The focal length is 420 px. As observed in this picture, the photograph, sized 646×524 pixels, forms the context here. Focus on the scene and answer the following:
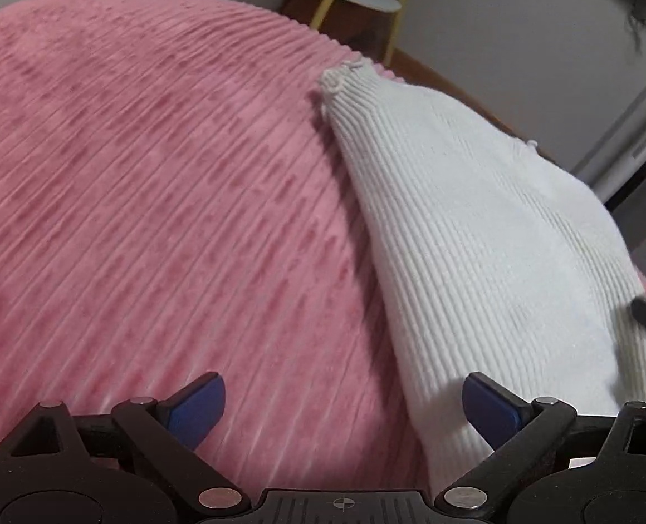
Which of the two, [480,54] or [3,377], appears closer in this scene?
[3,377]

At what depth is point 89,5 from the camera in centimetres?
28.7

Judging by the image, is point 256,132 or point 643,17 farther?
point 643,17

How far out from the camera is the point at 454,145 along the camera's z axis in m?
0.245

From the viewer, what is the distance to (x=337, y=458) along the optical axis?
0.525 feet

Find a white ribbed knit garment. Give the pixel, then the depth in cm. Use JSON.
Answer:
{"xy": [480, 255], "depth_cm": 18.9}

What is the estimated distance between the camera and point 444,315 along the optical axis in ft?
0.553

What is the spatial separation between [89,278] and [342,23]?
1.532 meters

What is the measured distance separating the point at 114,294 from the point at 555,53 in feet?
5.473

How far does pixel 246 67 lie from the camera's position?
0.937ft

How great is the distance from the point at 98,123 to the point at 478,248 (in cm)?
22.7

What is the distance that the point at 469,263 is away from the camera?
0.184 m

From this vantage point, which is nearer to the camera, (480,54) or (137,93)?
(137,93)

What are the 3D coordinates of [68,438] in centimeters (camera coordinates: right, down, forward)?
(-5.7, 3.8, 7.3)

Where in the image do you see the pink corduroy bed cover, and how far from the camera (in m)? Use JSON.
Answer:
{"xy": [118, 188], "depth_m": 0.200}

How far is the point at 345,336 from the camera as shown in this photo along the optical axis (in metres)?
0.196

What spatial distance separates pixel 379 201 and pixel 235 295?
85 mm

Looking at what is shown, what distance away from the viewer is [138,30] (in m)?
0.274

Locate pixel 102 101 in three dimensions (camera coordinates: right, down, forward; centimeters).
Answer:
(-14.2, -10.4, 22.6)
